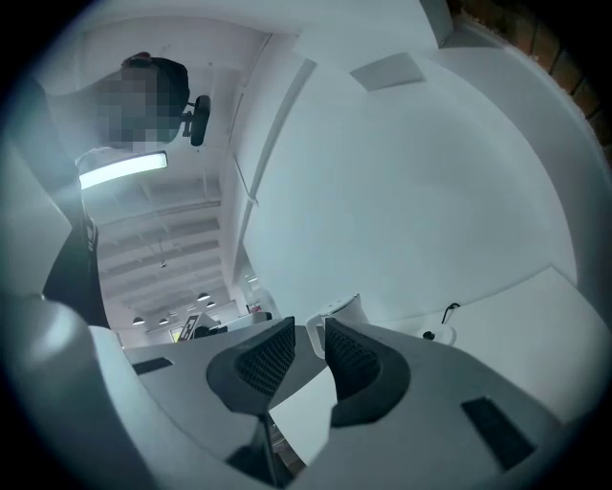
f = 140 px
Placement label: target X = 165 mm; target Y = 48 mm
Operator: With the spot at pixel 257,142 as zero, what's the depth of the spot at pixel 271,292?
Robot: roughly 0.690 metres
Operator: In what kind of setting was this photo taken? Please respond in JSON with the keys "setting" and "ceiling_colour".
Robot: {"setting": "indoor room", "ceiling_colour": "white"}
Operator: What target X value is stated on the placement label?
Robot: 165 mm
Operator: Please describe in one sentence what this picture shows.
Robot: A fisheye view shows a gripper with two dark, textured fingers in front of pale surfaces, with a person whose face is pixelated at the upper left and a white-ceilinged room behind.
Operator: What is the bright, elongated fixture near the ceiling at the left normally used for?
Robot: It is normally used to illuminate a room.
